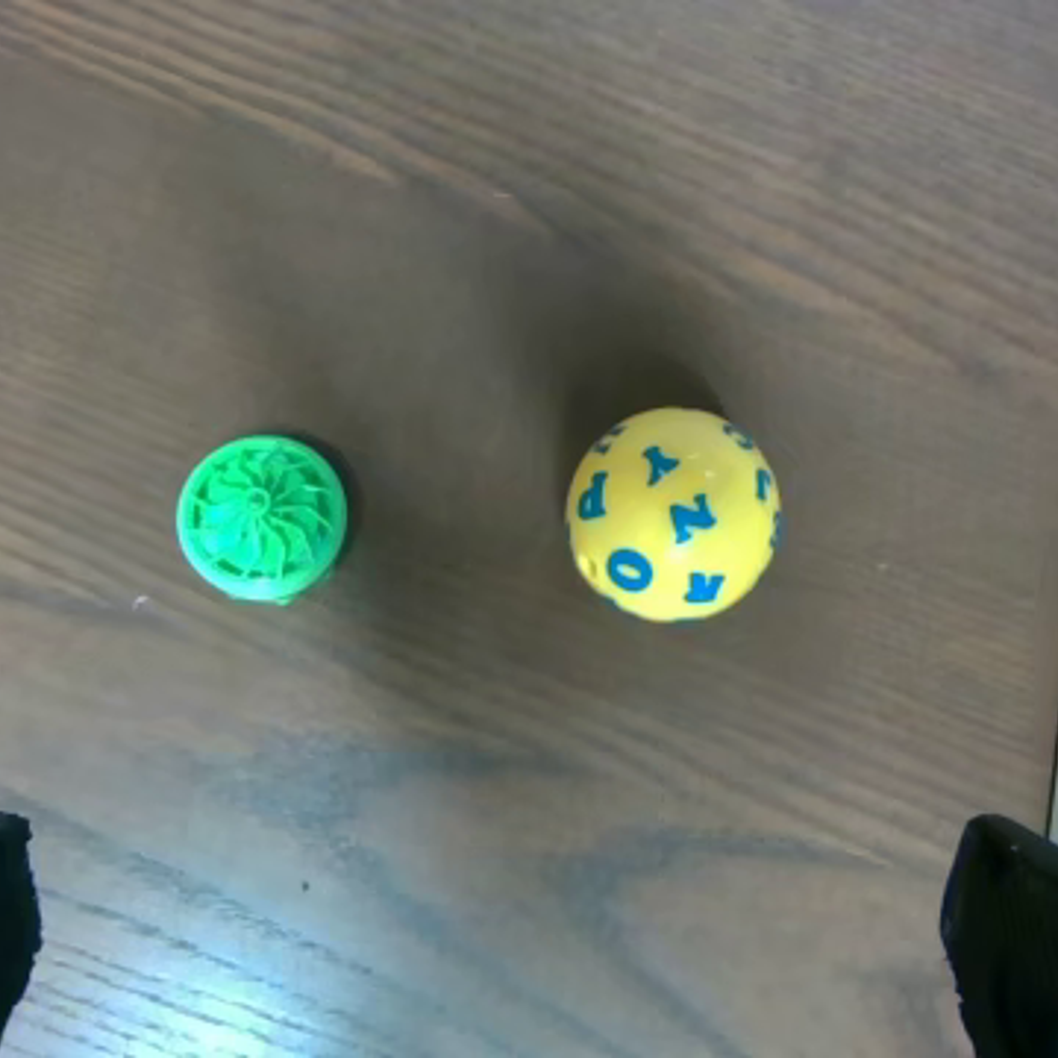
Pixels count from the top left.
**Is the yellow ball small enough across to fit a 10 cm opening?**
Yep

**Please work out how wide the green ridged toy is. Answer in a sentence.**
The span of the green ridged toy from edge to edge is 5.2 cm.

